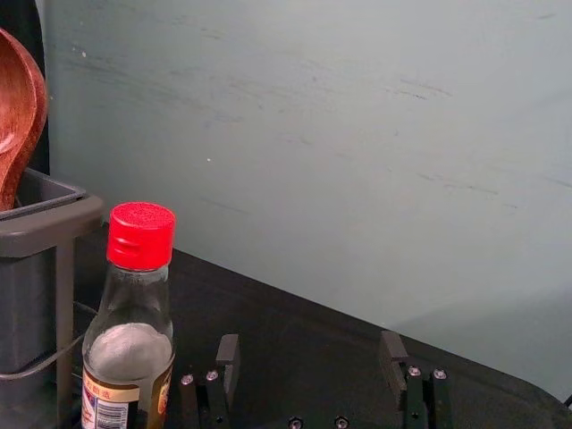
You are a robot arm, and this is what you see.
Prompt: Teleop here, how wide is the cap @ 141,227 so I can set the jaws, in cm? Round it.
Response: 3 centimeters

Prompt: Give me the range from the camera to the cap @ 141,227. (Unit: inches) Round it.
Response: 6 inches

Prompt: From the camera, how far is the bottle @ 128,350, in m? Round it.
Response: 0.17 meters

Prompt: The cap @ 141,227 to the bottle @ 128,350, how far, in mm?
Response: 67 millimeters

